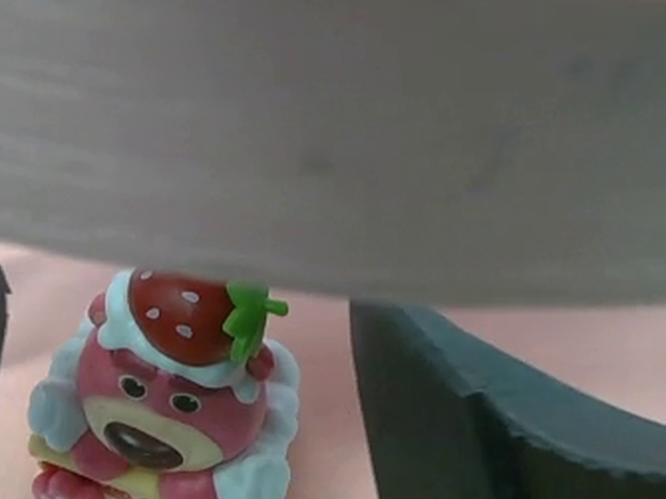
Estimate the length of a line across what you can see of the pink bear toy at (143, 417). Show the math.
Real size ≈ 5.1 cm
Edge pixels: (30, 401), (294, 439)
Size in the image = √((294 - 30)² + (439 - 401)²) = 267 px
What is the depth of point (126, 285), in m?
0.132
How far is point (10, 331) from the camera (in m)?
0.193
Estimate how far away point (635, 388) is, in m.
0.200
